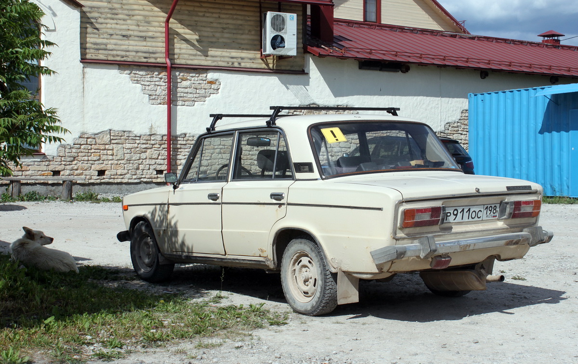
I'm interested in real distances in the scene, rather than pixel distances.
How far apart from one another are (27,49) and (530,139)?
14.8 metres

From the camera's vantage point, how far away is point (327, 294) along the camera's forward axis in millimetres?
4801

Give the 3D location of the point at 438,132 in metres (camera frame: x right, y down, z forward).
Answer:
(4.96, -1.63, 20.30)

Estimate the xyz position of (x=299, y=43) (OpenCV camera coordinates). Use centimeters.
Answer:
(31, -419, 1855)

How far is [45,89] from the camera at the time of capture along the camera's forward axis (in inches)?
631

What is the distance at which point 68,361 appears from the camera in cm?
386

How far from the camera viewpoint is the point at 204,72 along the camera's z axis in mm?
17609

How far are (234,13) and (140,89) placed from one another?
3.59 metres

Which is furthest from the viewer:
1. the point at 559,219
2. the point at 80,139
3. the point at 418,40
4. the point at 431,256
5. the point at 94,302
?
the point at 418,40

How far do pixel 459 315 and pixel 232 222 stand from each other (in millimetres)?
2130

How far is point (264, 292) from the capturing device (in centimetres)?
616

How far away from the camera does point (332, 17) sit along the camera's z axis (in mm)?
19906

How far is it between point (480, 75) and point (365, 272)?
58.6 feet

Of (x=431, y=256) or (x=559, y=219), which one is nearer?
(x=431, y=256)

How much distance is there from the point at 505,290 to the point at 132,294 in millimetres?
3571

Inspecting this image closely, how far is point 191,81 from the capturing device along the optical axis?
57.4 feet

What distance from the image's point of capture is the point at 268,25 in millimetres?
17484

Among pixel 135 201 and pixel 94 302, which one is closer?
pixel 94 302

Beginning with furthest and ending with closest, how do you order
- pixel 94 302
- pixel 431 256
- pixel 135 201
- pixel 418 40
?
pixel 418 40
pixel 135 201
pixel 94 302
pixel 431 256

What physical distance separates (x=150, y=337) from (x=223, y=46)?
14.4 meters

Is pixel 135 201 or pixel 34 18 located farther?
pixel 135 201

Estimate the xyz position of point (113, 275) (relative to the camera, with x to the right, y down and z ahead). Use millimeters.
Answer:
(-1969, 1051, 6875)

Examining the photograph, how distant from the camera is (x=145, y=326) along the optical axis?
4.57 metres
